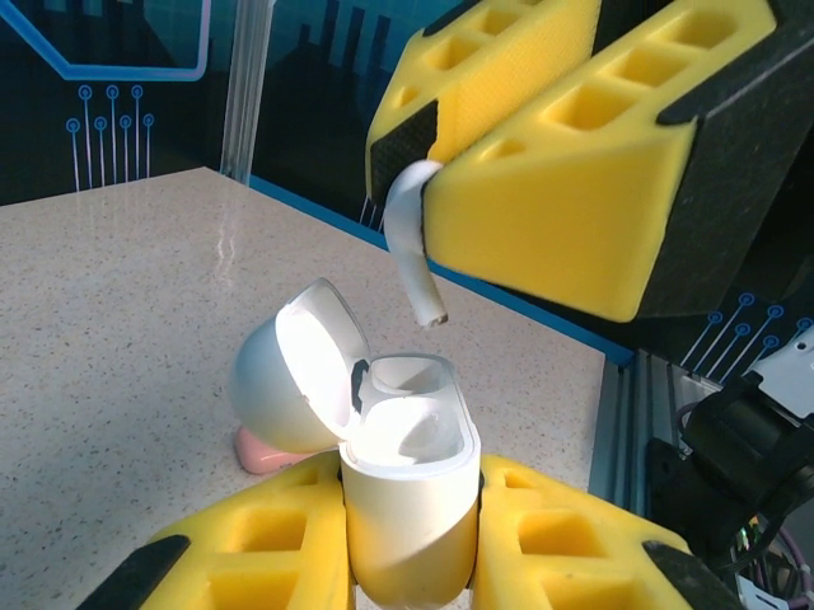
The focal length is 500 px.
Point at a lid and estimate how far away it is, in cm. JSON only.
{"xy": [298, 369], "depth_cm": 6.8}
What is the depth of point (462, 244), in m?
0.083
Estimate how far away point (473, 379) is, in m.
0.541
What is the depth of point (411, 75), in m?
0.099
